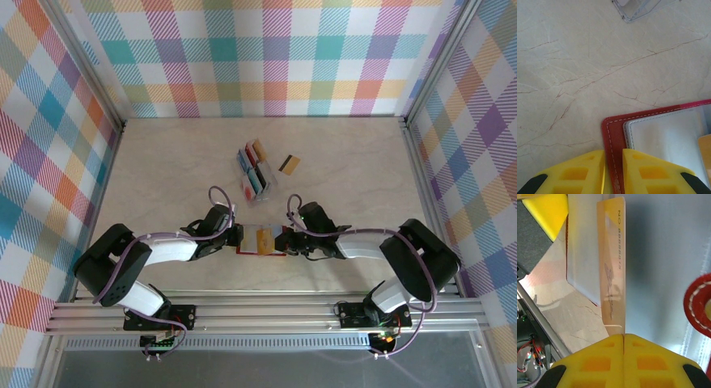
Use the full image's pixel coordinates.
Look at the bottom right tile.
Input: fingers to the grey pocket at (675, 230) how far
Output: 61 millimeters
